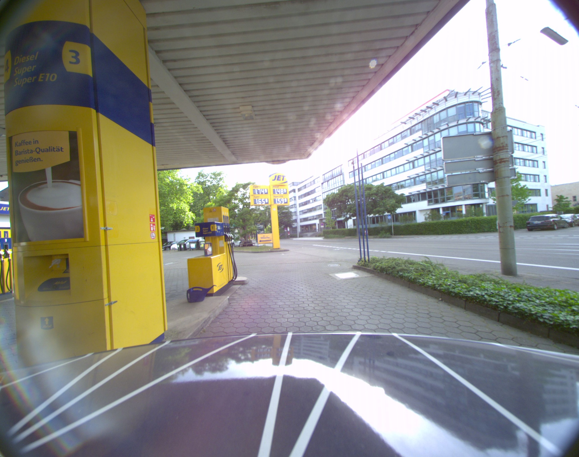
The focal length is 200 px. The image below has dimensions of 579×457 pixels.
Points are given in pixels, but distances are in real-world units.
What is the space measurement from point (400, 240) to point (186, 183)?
35.8m

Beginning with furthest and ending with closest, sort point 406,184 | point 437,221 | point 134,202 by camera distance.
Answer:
point 406,184 → point 437,221 → point 134,202

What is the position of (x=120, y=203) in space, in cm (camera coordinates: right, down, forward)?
(-187, -30, 223)

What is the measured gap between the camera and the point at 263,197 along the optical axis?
20.5 metres

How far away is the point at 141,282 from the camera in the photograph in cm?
245

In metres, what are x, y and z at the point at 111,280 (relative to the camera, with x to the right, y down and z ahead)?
(-1.80, 0.50, 2.04)

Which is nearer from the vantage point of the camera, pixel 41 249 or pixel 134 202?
pixel 41 249

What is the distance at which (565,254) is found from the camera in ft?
30.8

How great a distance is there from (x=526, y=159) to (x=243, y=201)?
5805 cm

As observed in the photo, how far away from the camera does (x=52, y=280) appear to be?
76.7 inches

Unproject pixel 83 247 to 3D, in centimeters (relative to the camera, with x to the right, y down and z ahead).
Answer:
(-186, 15, 182)

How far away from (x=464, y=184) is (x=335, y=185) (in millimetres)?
55143

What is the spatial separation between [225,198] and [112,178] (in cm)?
2374

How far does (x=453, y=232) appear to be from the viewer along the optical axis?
25121 millimetres

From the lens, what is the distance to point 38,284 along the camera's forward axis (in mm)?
1978

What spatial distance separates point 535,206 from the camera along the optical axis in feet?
142

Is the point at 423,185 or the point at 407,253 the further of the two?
the point at 423,185

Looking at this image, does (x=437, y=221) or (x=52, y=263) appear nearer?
(x=52, y=263)

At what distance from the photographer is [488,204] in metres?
36.1

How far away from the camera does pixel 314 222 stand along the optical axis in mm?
72678

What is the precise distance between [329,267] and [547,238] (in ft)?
59.7

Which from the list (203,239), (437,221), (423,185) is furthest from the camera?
(423,185)

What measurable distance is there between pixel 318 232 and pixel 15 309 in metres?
60.2
